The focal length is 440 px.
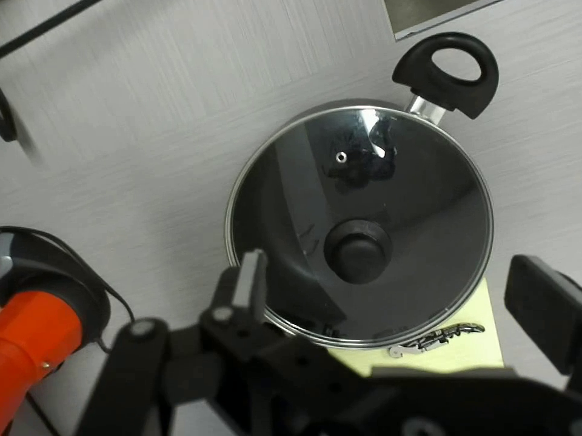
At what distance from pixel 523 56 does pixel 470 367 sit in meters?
0.39

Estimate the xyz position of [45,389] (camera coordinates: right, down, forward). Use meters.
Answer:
(-0.379, 0.265, 0.698)

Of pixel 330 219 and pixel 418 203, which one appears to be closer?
pixel 418 203

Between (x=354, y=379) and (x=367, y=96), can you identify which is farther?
(x=367, y=96)

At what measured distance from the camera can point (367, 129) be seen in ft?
1.29

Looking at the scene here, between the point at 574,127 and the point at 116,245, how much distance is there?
0.56m

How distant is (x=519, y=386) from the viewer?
0.09 metres

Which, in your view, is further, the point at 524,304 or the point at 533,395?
the point at 524,304

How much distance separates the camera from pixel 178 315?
2.022 ft

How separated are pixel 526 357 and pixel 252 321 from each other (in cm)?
58.0

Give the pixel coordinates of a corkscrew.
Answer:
(436,339)

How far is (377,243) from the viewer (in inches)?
14.42

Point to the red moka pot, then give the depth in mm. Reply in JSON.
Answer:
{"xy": [3, 357], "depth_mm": 489}

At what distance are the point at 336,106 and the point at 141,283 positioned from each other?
0.38 m

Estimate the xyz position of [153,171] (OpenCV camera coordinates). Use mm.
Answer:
(-165, -57, 540)

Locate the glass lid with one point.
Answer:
(433,212)

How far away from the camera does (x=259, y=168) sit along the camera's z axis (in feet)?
1.40

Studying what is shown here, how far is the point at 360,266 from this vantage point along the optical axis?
1.216 feet

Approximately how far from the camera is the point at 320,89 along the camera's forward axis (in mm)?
482

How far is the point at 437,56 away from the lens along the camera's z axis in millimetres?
455
